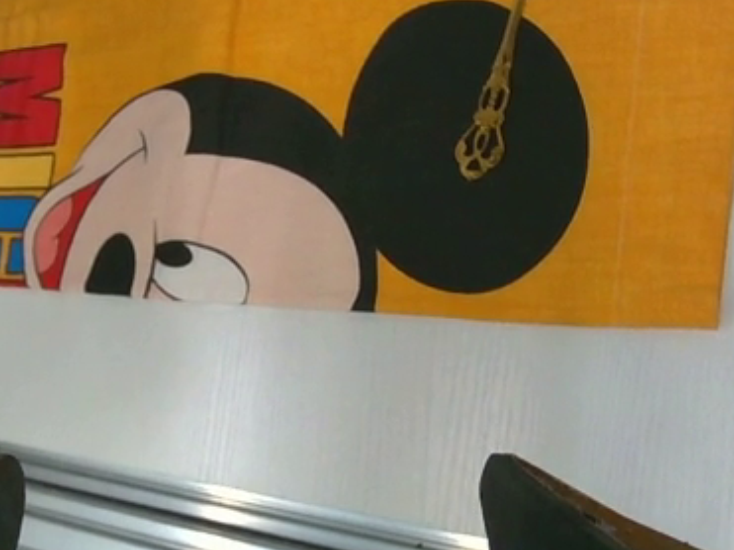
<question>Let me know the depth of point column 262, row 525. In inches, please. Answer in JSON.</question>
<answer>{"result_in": 17.5}</answer>
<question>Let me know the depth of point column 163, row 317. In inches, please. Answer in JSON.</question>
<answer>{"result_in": 19.3}</answer>
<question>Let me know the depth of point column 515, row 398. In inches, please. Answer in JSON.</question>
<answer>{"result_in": 16.1}</answer>
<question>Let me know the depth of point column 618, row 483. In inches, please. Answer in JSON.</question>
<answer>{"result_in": 15.2}</answer>
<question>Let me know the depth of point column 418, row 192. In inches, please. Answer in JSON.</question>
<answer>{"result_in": 17.5}</answer>
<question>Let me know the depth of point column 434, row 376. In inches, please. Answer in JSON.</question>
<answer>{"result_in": 16.7}</answer>
